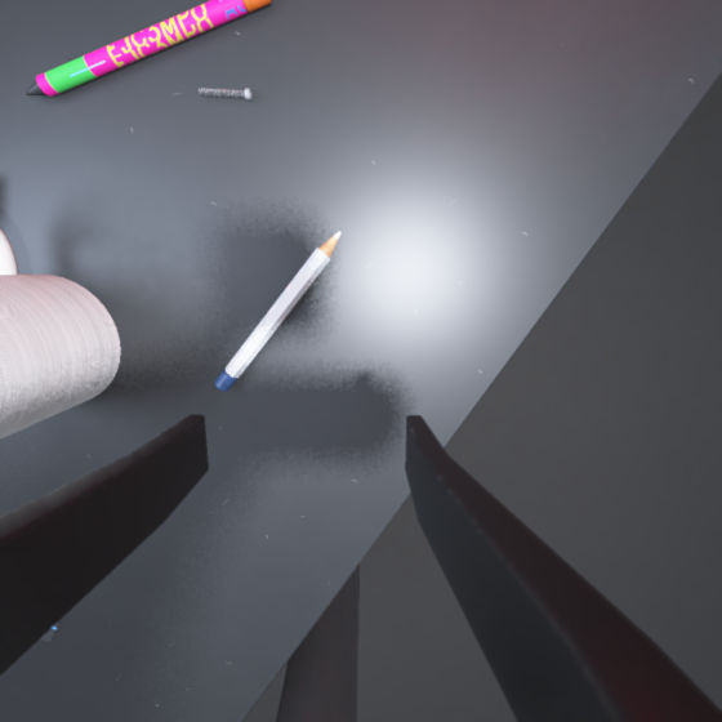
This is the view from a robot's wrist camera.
The depth of the pen near (141, 45) is 16.9 cm.
The straight-line distance between the pen near (141, 45) and the spot at pixel (681, 491) is 168.1 cm.
The z-distance from the camera to the bolt near (227, 93) is 17.6 cm.
A straight line from the pencil near (276, 313) to the bolt near (227, 93) would be 10.8 cm long.
Comparing the spot at pixel (622, 404) with the spot at pixel (206, 387), the object at greater depth is the spot at pixel (622, 404).
The segment joining the spot at pixel (618, 518) and the spot at pixel (206, 387) has a length of 151.0 cm.
The z-distance from the camera to the pencil near (276, 313) is 19.5 cm.
The straight-line distance between the spot at pixel (703, 76) and the spot at pixel (702, 518) is 160.9 cm.
